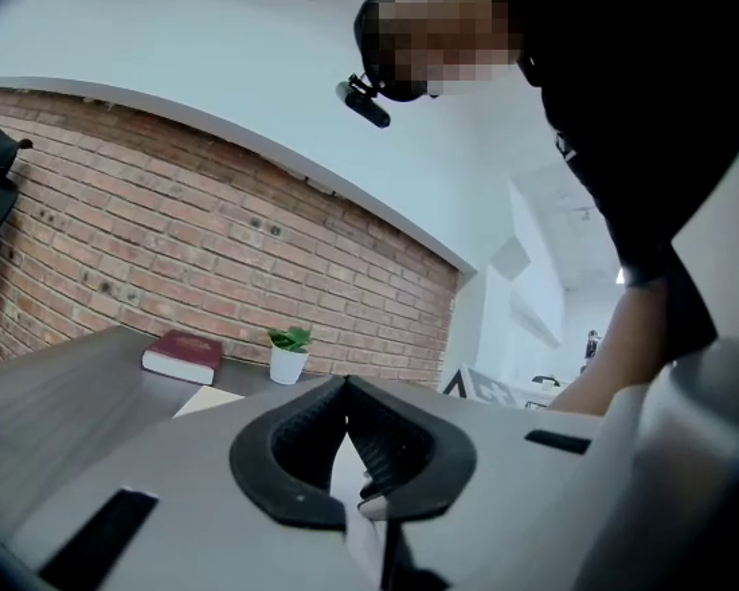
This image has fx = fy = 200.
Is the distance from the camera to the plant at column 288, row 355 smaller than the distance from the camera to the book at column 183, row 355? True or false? False.
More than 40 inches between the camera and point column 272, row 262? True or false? False.
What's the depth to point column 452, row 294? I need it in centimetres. 122 centimetres.
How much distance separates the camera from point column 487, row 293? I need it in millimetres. 1097 millimetres.
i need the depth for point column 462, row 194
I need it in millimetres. 1090 millimetres.
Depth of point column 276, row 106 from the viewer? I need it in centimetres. 47 centimetres.
